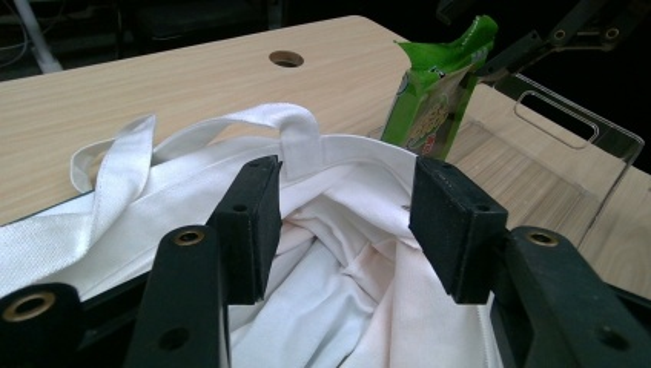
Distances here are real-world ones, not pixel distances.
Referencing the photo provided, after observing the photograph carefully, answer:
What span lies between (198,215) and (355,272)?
4.59 inches

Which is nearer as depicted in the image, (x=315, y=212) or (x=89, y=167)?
(x=315, y=212)

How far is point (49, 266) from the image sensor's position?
0.398ft

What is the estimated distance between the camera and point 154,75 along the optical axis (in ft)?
1.272

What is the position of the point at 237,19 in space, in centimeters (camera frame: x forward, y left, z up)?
(100.8, 26.8, 50.2)

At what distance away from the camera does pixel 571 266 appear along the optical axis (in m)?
0.063

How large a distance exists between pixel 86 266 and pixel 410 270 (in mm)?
170

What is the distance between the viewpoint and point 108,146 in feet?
0.888

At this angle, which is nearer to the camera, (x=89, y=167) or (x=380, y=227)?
(x=380, y=227)

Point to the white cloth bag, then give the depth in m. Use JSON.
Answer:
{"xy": [323, 305], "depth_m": 0.222}

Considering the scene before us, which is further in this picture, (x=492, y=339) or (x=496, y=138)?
(x=496, y=138)

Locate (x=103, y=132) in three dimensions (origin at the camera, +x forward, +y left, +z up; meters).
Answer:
(0.312, 0.209, 0.049)

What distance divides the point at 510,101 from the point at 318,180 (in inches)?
15.80

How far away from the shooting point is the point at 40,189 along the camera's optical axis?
25.9cm

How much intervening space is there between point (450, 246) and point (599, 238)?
1.140ft

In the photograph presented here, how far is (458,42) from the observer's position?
23.6 cm

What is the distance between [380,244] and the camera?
9.41 inches

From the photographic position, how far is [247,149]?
0.200 meters
